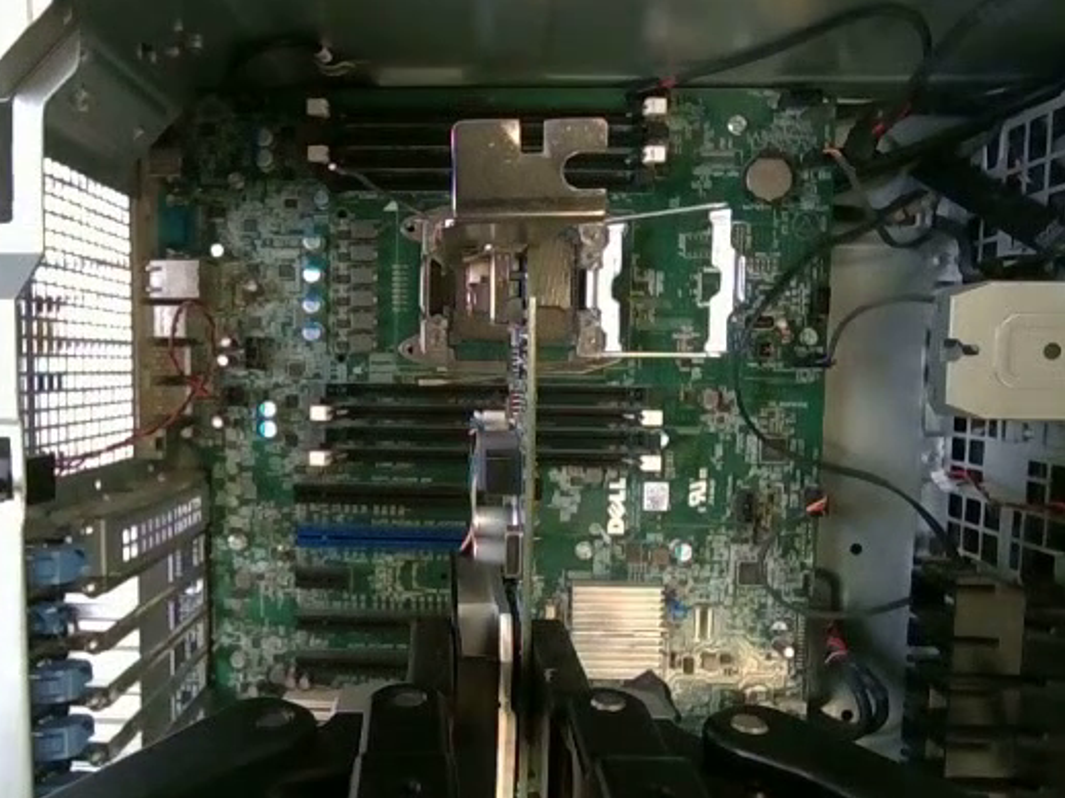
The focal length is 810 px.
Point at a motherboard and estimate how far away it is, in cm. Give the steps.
Position in the image: (353, 349)
Edges: (197, 399), (821, 406)
Apparent size = √((821 - 197)² + (406 - 399)²) = 624 px
Real size ≈ 28.6 cm
Distance from the camera = focal length · real size / apparent size = 810 · 28.6 / 624 = 37.1 cm
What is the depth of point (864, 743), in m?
0.371
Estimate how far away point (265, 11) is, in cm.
28.6
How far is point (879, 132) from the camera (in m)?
0.318
